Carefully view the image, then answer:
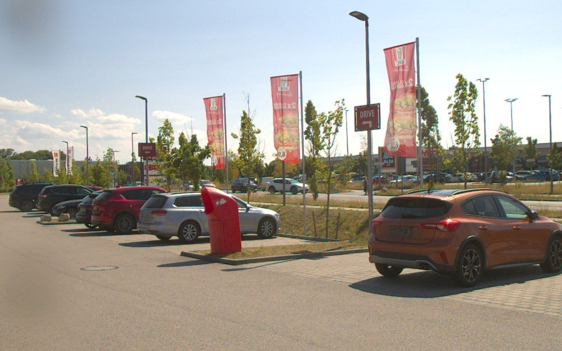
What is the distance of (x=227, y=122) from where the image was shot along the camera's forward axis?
35.4 meters

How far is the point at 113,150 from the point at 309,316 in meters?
63.1

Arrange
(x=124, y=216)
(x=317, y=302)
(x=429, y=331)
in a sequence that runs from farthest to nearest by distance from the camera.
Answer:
(x=124, y=216) > (x=317, y=302) > (x=429, y=331)

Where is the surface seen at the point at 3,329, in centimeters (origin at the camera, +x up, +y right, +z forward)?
(-166, -314, 693)

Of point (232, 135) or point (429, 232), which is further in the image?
point (232, 135)

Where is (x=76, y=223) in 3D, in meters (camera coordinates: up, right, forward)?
(-2.11, -9.42, 28.47)

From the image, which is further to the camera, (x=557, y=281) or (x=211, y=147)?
(x=211, y=147)

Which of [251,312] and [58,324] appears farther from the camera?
[251,312]

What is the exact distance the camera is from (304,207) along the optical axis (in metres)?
34.9

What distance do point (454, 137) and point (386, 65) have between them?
5.02 metres

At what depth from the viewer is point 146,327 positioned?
7111mm

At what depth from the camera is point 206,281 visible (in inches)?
425

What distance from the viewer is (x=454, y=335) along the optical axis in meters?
6.68

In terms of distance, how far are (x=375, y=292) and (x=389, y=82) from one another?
15.4 metres

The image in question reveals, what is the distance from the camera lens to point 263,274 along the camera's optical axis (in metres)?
11.4

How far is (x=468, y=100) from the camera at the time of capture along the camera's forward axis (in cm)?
1927

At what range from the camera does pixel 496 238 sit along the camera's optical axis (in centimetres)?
1039

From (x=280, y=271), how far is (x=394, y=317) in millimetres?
4733

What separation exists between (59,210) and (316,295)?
983 inches

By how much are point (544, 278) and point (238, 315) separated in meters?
5.96

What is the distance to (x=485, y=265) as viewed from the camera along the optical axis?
33.4ft

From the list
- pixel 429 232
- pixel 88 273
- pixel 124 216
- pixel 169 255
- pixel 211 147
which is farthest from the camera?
pixel 211 147

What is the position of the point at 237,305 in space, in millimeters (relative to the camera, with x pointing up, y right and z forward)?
(-1681, -598, 8449)
